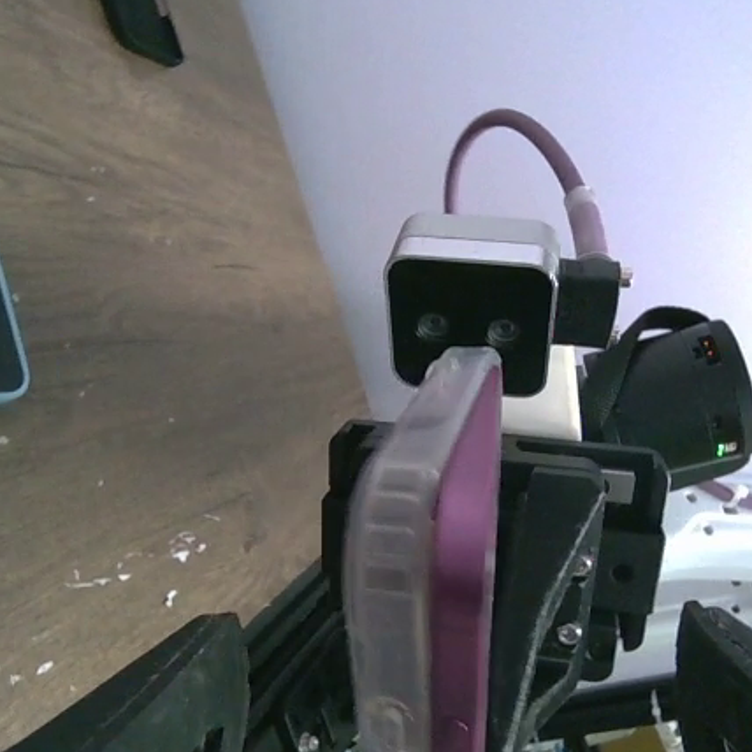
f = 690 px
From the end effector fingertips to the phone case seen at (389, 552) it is 0.8 inches.
